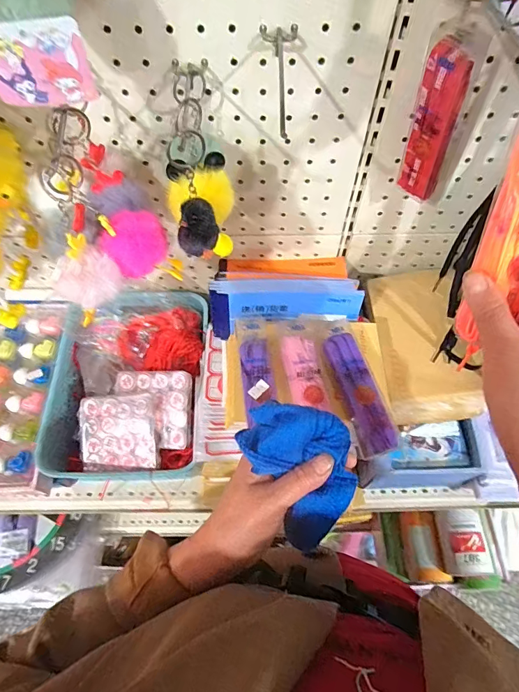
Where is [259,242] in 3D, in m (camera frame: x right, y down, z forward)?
(0.000, -0.136, 0.545)

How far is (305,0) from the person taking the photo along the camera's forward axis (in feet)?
1.040

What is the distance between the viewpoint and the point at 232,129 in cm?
40.6

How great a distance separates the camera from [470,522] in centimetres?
62.3

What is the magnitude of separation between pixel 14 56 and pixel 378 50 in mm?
278

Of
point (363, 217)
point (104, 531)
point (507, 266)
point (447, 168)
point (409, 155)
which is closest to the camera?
point (507, 266)

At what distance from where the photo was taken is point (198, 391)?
544mm

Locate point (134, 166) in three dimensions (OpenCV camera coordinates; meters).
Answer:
(-0.133, -0.191, 0.440)

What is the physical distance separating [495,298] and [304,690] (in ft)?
0.820

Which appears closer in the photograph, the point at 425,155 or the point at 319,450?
the point at 319,450

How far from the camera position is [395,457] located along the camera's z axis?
1.718 feet

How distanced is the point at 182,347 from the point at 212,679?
0.401 m

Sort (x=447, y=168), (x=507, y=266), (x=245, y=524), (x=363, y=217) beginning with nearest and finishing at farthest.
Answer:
(x=507, y=266) < (x=245, y=524) < (x=447, y=168) < (x=363, y=217)

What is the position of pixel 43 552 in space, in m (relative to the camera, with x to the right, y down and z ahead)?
(-0.369, 0.353, 0.709)

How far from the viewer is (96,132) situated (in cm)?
39.8

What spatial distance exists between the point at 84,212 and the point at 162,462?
1.012 feet

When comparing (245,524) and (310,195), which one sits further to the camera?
(310,195)

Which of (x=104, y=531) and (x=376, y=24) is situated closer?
(x=376, y=24)

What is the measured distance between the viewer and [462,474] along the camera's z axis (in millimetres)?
528

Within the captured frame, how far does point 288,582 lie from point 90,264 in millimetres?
309

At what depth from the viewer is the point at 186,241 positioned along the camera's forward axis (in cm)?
34.7

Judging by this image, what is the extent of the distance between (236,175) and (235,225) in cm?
7.6

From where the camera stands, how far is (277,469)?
31.7 cm
